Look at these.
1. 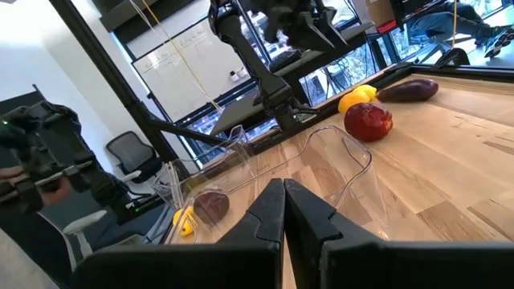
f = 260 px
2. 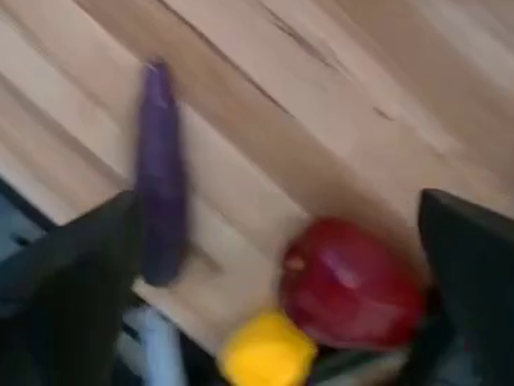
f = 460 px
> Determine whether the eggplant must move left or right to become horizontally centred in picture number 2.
right
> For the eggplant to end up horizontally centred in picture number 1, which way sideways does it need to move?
left
